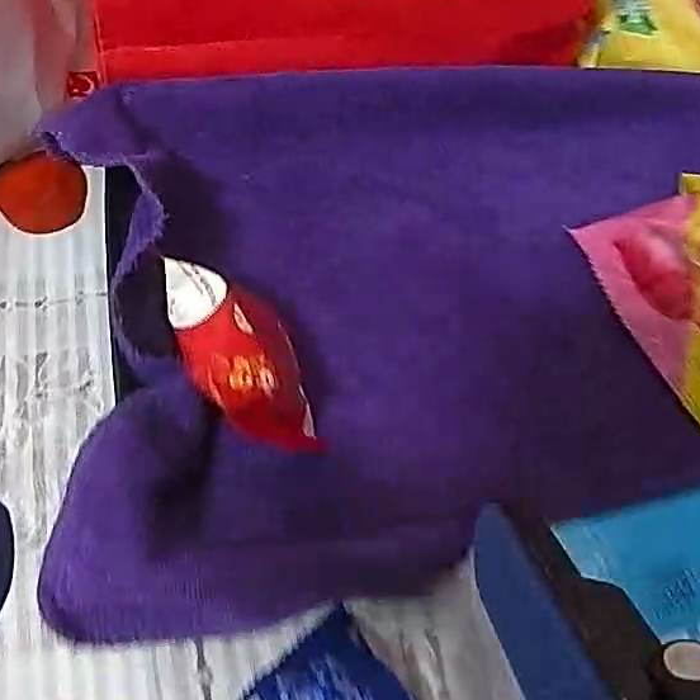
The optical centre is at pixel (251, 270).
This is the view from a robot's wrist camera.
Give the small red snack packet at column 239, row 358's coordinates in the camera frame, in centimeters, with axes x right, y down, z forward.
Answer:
(-0.1, 1.6, 23.3)
